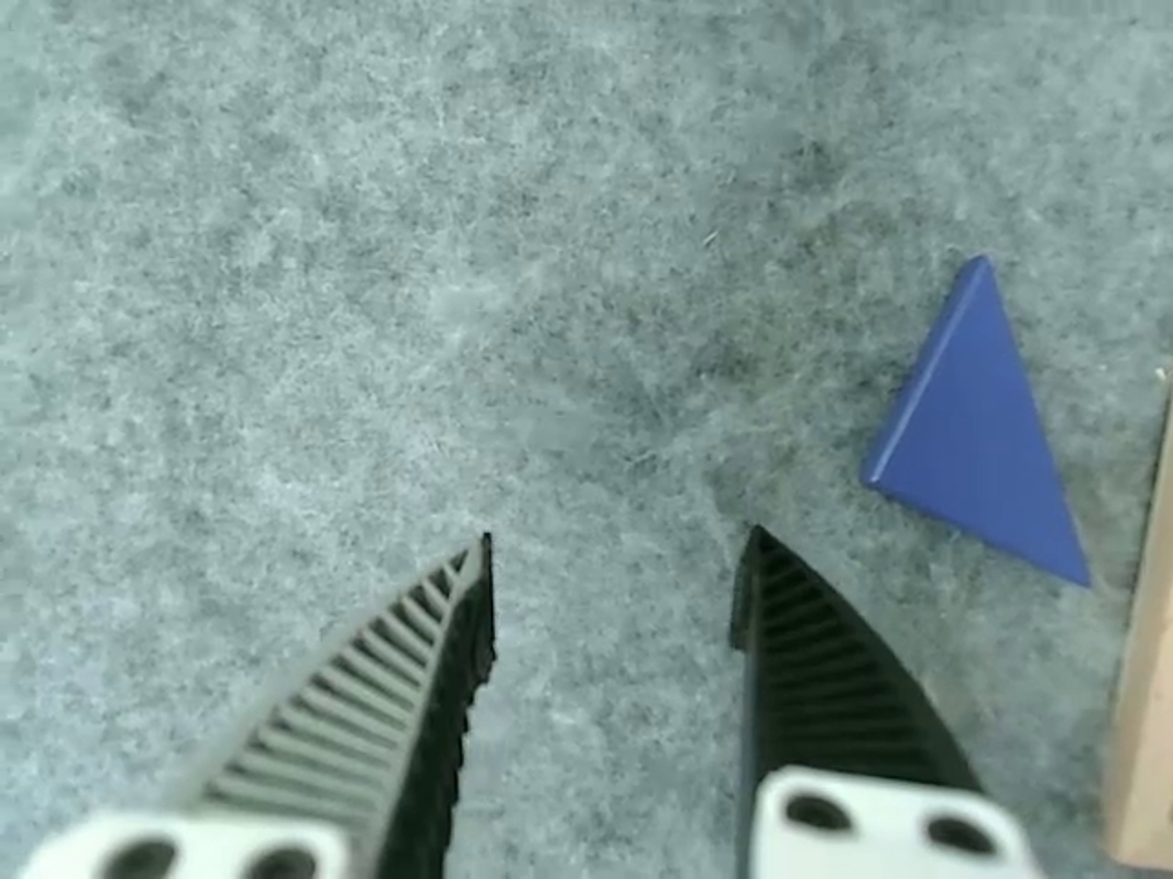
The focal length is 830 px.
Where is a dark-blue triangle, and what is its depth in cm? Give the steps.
Pixel: (972, 431)
Endpoints: (860, 475), (1038, 419)
Span in the image = √((1038 - 860)² + (475 - 419)²) = 187 px
Real span ≈ 3.5 cm
Depth = focal length × real span / span in the image = 830 × 3.5 / 187 = 15.5 cm
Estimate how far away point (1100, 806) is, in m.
0.170
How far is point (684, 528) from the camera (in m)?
0.167
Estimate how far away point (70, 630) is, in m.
0.169
